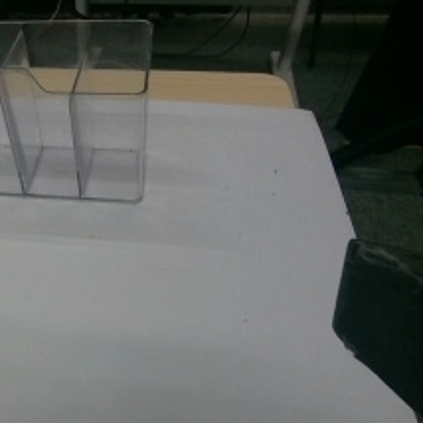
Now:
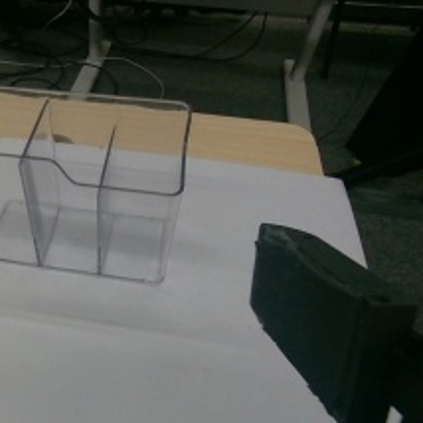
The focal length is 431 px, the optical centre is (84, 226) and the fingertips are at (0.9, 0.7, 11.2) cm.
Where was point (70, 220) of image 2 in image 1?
[52, 157]
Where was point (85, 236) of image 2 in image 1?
[67, 168]
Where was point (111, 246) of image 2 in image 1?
[91, 175]
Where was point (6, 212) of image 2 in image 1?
out of view
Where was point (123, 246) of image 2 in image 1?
[103, 174]
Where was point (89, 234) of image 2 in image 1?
[70, 166]
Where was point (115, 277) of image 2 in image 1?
[96, 200]
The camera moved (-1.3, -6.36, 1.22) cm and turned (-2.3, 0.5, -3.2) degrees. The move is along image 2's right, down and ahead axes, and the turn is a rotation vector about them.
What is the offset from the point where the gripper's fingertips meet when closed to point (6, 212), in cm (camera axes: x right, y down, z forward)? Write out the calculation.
Same point in image 1: out of view, so can't triangulate
Estimated depth ≈ 25.5 cm
Right of the camera = (x - centre x) · depth / focal length = (6 - 84) · 25.5 / 431 = -4.6 cm
Down from the camera = (y - centre y) · depth / focal length = (212 - 226) · 25.5 / 431 = -0.8 cm
Offset = (right, down, depth) - fingertips = (-4.6, -0.8, 25.5) - (0.9, 0.7, 11.2) = (-5.5, -1.5, 14.3) cm
Between the fingers? no
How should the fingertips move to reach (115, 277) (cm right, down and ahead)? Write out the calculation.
Same point in image 1: (96, 200)
Lens distortion: small
Corrected for the turn = (96, 200) rotated by (2.3, -0.5, 3.2) degrees = (94, 183)
Disparity in y = 183 - 277 = -94 px
Pixels from centre = 183 - 226 = -43 px
Depth = (focal length · move down - pixels from centre · move ahead) / disparity = (431 · (-6.36) - (-43) · 1.22) / (-94) = (-2741.16 - (-52.46)) / (-94) = -2688.7 / (-94) = 28.6 cm
Right of the camera = (x - centre x) · depth / focal length = (115 - 84) · 28.6 / 431 = 2.1 cm
Down from the camera = (y - centre y) · depth / focal length = (277 - 226) · 28.6 / 431 = 3.4 cm
Offset = (right, down, depth) - fingertips = (2.1, 3.4, 28.6) - (0.9, 0.7, 11.2) = (1.2, 2.7, 17.4) cm
Between the fingers? no
